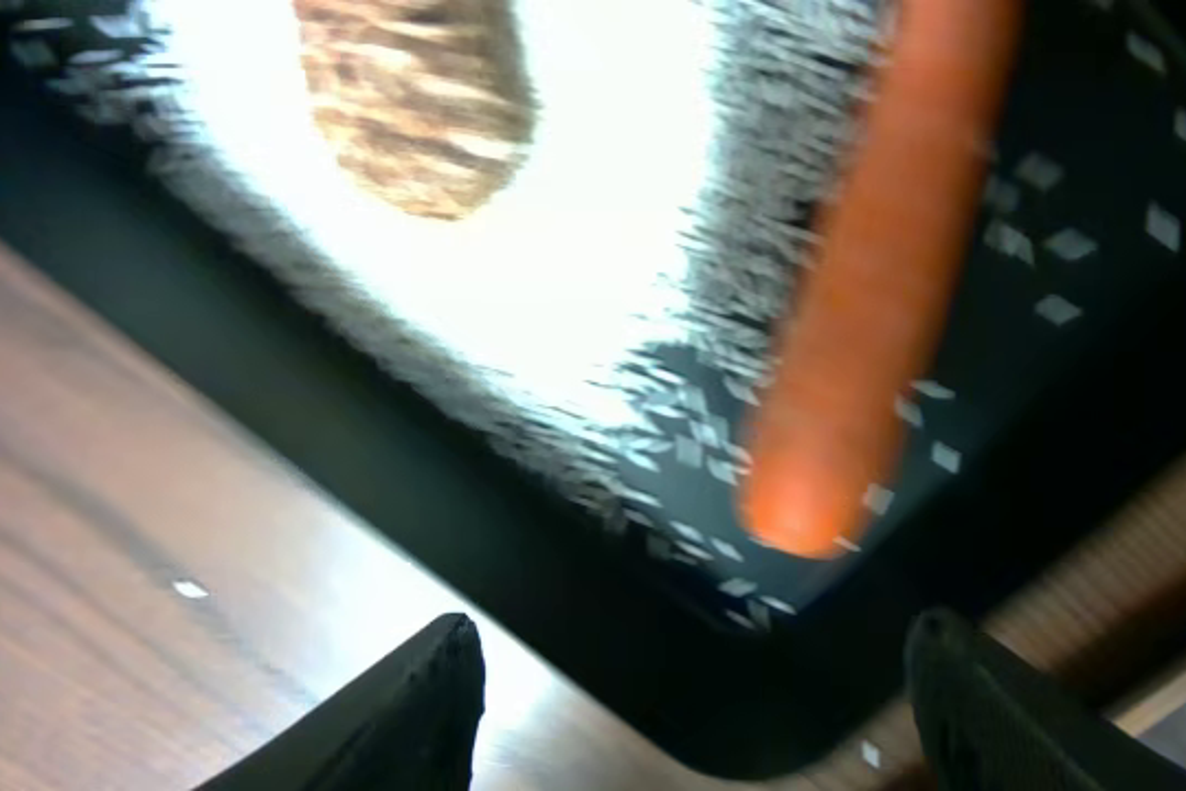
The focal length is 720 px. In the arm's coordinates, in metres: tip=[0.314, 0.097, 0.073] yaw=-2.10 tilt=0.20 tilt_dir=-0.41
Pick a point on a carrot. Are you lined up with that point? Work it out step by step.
Carrot: at (859, 337)
Going straight down, the gripper lands at: (701, 450)
Gap right in the image ≈ 0.031 m
Gap up in the image ≈ 0.033 m
Image right, in the arm's axes = (cos(yaw), sin(yaw)) = (cos(-2.10), sin(-2.10)) = (-0.505, -0.863)
Image up, in the arm's axes = (-sin(yaw), cos(yaw)) = (0.863, -0.505)
Move = gap right · image right + gap up · image up = 0.031 · (-0.505, -0.863) + 0.033 · (0.863, -0.505) = (0.013, -0.043) m
Target = tip + move = (0.314, 0.097) + (0.013, -0.043) = (0.327, 0.054) m
Length of the move = √(0.013² + (-0.043)²) = 0.045 m
Lined up (within 0.02 m)? 0.045 ≥ 0.02, so no
